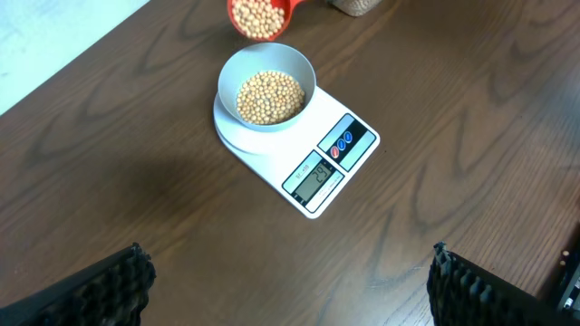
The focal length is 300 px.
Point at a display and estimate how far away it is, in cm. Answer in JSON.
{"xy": [319, 176], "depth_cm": 39.2}
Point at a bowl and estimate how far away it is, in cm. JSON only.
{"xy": [265, 57], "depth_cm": 39.7}
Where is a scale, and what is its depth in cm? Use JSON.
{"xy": [306, 158], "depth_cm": 39.7}
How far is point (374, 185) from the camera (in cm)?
40.5
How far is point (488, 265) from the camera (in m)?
0.369
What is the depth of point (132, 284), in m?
0.086
